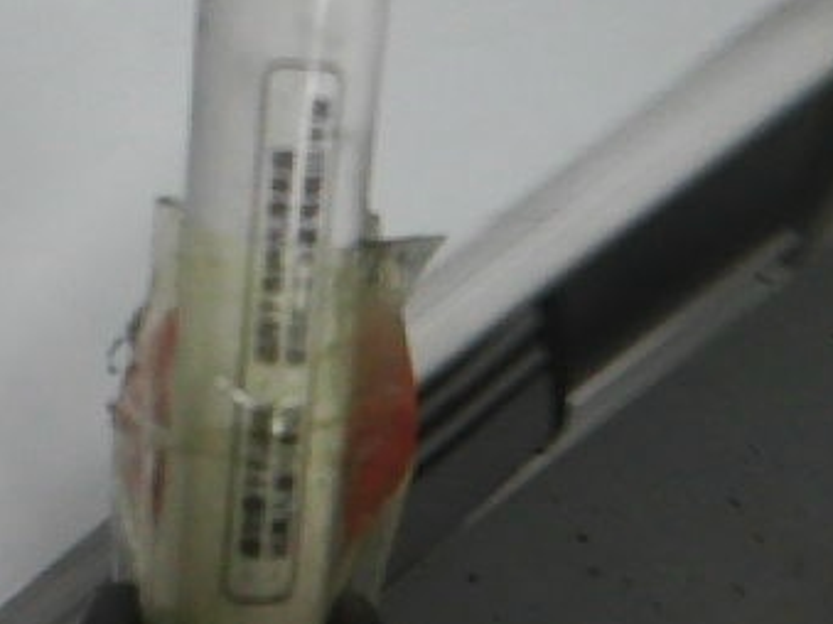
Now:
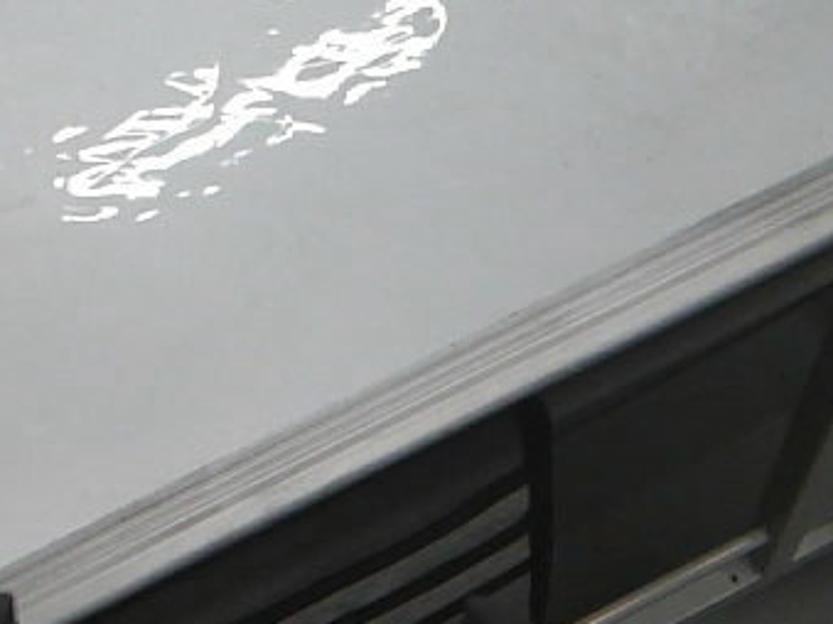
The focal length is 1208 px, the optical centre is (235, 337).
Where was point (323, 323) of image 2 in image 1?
hidden
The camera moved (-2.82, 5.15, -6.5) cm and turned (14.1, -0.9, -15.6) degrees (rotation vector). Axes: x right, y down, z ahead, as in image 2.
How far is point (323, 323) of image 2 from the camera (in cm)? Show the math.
Same point in image 1: hidden, so can't triangulate
Depth by eye ≈ 29.4 cm
